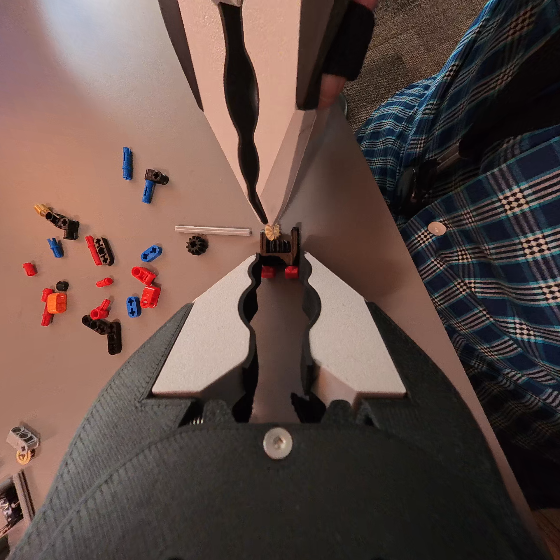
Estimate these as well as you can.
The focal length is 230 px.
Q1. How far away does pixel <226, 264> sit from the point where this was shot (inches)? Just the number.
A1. 6.5

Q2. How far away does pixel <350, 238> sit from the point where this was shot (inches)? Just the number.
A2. 6.0

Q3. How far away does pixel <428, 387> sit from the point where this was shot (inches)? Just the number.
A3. 2.5

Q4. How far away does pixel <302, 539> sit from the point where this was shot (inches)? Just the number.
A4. 1.5

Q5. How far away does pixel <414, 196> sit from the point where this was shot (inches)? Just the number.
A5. 6.1

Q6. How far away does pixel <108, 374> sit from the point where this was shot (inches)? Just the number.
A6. 6.9

